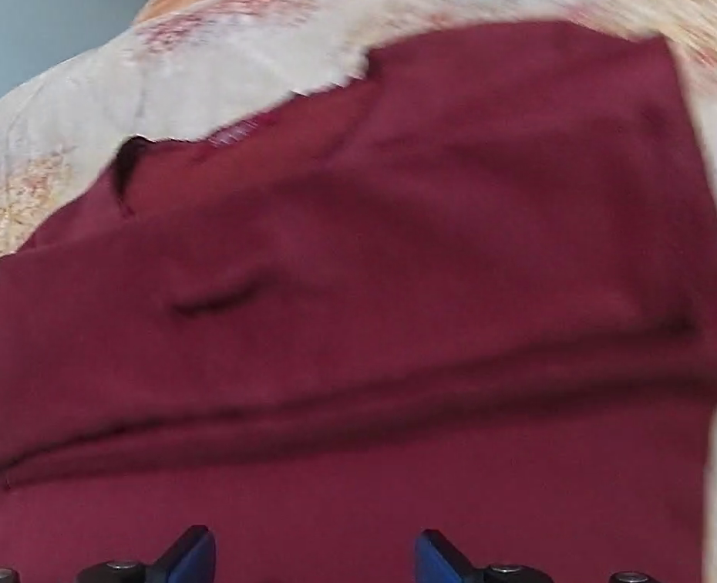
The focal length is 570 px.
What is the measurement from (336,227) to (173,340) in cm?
9.2

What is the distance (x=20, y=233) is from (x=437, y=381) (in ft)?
1.213

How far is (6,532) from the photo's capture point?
0.252 metres

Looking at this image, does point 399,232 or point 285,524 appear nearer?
point 285,524

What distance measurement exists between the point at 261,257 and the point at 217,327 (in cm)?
3.7

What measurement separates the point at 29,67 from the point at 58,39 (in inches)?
8.03

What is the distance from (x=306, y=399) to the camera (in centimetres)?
20.7

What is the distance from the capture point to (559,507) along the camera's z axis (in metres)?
0.150

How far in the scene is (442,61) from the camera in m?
0.268

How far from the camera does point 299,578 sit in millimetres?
171

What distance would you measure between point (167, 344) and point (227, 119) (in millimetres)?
149

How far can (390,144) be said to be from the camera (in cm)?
25.2

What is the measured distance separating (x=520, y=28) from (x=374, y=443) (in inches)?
8.27

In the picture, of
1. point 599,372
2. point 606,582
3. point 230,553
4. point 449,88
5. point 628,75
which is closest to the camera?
point 606,582

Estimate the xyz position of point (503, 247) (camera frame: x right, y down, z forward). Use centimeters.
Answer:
(5.1, -1.7, 19.8)

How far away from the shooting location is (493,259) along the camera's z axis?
0.198 metres

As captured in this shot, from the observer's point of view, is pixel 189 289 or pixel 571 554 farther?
pixel 189 289

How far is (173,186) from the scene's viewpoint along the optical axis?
0.317 meters

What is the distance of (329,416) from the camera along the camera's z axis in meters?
0.198

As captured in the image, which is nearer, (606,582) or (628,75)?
(606,582)

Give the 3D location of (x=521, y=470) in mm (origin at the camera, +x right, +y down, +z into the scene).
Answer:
(49, 51, 160)

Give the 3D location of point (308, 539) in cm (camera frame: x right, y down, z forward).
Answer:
(-1.6, 8.1, 17.7)

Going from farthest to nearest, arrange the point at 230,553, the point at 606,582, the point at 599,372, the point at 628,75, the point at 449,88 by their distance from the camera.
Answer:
1. the point at 449,88
2. the point at 628,75
3. the point at 230,553
4. the point at 599,372
5. the point at 606,582
